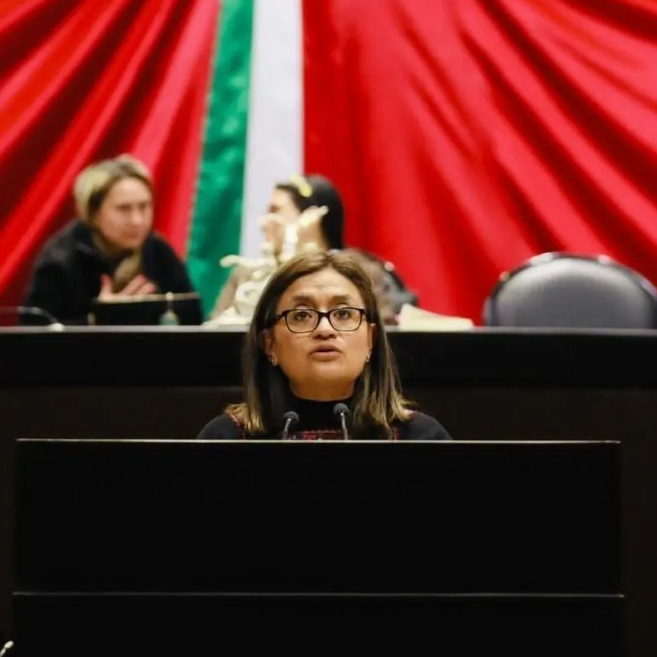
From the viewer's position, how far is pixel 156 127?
29.9 ft

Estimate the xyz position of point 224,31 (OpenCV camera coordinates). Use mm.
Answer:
(-317, -903, 9226)

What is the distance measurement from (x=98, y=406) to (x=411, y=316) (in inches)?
49.9

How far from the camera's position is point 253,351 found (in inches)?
165

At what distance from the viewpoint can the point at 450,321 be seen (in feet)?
18.9

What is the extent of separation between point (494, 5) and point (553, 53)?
9.2 inches

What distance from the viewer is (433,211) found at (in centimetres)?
915

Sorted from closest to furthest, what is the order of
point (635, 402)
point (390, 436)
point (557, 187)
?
1. point (390, 436)
2. point (635, 402)
3. point (557, 187)

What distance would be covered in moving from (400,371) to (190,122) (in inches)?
173

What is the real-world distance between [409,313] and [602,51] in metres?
3.25

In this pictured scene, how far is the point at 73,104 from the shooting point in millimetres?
9092

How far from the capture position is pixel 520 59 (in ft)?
29.9

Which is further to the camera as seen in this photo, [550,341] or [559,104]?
[559,104]

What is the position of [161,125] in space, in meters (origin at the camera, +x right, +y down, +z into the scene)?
(-0.50, -0.61, 9.12)

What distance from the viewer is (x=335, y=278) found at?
162 inches

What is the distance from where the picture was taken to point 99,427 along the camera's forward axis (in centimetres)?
482

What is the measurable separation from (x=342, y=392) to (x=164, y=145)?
200 inches

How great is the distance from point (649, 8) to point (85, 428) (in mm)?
4651

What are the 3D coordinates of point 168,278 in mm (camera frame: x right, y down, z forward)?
(-408, -128, 7722)

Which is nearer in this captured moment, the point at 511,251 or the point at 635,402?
the point at 635,402

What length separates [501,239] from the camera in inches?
357

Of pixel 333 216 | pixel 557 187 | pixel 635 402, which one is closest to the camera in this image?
pixel 635 402

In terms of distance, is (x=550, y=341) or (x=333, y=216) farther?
(x=333, y=216)
